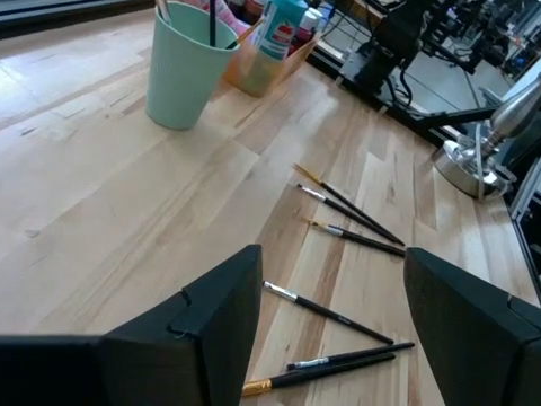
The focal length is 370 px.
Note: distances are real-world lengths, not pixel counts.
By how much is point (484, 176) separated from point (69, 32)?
68.1 cm

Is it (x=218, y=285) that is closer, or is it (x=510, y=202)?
(x=218, y=285)

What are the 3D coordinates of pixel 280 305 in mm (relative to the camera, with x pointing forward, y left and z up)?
(309, -9, -86)

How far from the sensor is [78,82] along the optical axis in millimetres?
394

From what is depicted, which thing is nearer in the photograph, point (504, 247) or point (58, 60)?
point (58, 60)

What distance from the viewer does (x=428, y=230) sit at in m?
0.50

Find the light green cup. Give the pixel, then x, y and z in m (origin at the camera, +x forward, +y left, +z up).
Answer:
(180, 64), at (0.345, 0.082, 0.127)

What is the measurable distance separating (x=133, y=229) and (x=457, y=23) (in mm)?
2509

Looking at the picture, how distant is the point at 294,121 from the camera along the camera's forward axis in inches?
21.57

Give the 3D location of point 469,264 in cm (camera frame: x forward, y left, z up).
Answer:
(48.7, -27.9, -8.6)

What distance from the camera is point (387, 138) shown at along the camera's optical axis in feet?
2.17

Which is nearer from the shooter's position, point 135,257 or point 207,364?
point 207,364

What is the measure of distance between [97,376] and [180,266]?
10.50 inches

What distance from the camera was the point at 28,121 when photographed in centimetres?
33.1

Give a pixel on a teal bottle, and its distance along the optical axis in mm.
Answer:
(281, 32), 474 mm

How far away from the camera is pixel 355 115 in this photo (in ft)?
2.19

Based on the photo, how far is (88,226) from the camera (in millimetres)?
286

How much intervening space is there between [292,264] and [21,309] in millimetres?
206

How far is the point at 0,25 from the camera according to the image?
1.267 feet
